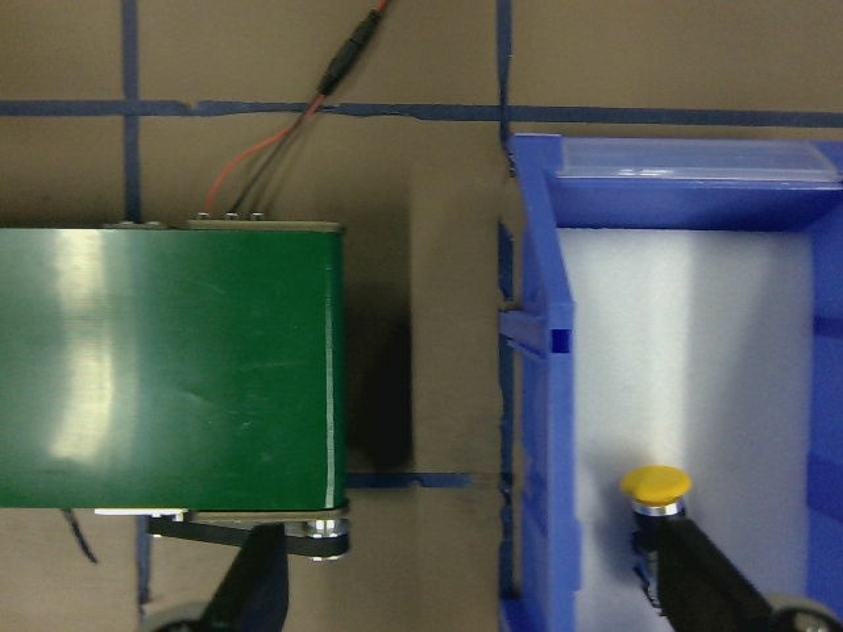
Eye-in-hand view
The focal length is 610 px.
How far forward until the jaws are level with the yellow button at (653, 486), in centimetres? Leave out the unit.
18.6
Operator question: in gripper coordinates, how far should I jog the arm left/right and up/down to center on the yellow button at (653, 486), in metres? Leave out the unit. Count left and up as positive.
[-0.119, -0.061]
